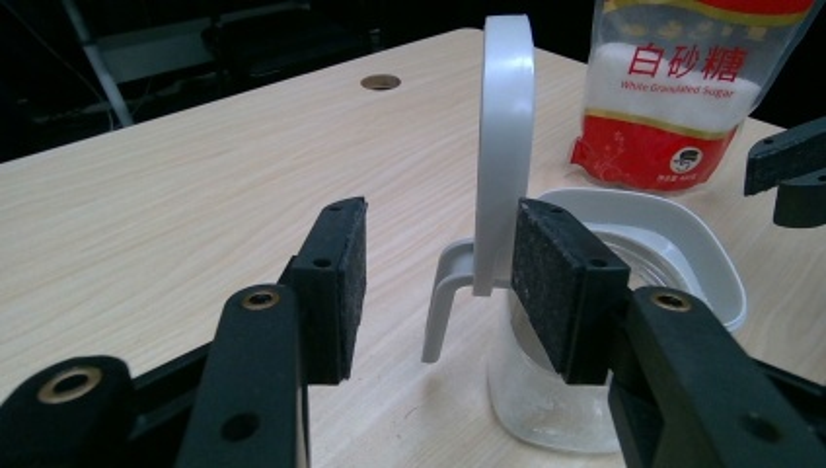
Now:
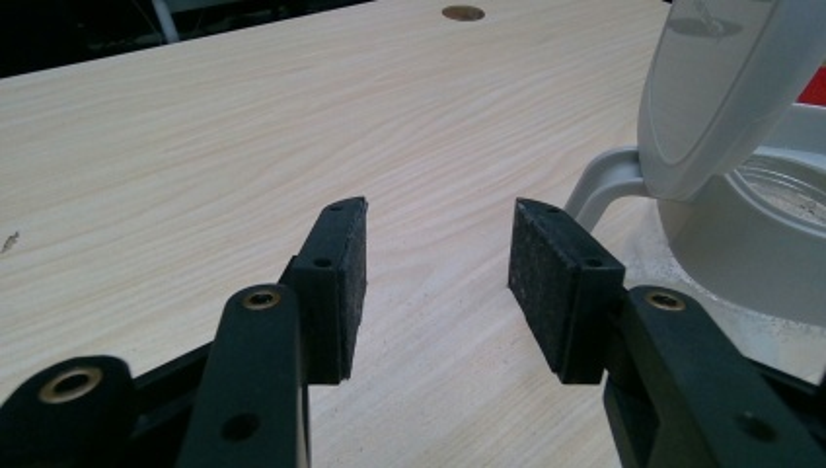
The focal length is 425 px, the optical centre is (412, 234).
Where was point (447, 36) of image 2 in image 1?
[363, 107]
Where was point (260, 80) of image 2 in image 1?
[181, 168]
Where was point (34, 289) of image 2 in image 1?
out of view
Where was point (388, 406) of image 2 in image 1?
out of view
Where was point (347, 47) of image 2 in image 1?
[268, 127]
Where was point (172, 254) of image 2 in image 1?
hidden
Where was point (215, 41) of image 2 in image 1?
[139, 131]
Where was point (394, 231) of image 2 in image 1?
hidden
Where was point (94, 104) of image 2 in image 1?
[10, 208]
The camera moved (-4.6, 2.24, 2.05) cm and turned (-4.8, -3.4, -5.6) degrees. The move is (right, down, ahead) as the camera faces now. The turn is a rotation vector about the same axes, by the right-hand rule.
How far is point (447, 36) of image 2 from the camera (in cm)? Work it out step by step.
In image 1: (363, 107)
Lens distortion: small
Without the rotation = (363, 107) rotated by (4.8, 3.4, 5.6) degrees = (402, 65)
Parallax in x = 402 - 447 = -45 px
Pixels from centre = 402 - 412 = -10 px
Depth = (focal length * move right - pixels from centre * move ahead) / parallax = (425 * (-4.6) - (-10) * 2.05) / (-45) = (-1955 - (-20.5)) / (-45) = -1934.5 / (-45) = 43.0 cm
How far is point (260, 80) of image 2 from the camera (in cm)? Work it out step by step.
In image 1: (181, 168)
Lens distortion: small
Without the rotation = (181, 168) rotated by (4.8, 3.4, 5.6) degrees = (218, 113)
Parallax in x = 218 - 260 = -42 px
Pixels from centre = 218 - 412 = -194 px
Depth = (focal length * move right - pixels from centre * move ahead) / parallax = (425 * (-4.6) - (-194) * 2.05) / (-42) = (-1955 - (-397.7)) / (-42) = -1557.3 / (-42) = 37.1 cm
